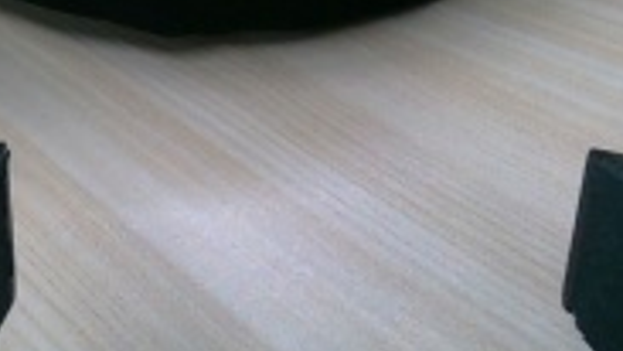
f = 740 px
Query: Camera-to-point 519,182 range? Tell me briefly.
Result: In camera coordinates, point 519,182 has a depth of 160 mm.
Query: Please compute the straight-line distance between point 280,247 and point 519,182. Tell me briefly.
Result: Between point 280,247 and point 519,182, the distance is 51 mm.
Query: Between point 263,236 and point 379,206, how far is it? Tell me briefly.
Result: The actual distance between point 379,206 and point 263,236 is close to 25 mm.
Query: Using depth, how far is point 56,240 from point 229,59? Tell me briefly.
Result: Measured point to point, point 56,240 and point 229,59 are 65 mm apart.
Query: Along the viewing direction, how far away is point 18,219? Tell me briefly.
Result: The range from the camera to point 18,219 is 163 mm.
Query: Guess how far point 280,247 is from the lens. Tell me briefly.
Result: In this image, the depth of point 280,247 is roughly 154 mm.
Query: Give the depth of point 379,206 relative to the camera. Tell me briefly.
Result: The camera is separated from point 379,206 by 159 mm.
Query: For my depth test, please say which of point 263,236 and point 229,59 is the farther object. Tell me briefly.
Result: Measured from the camera, the farther of point 263,236 and point 229,59 is point 229,59.
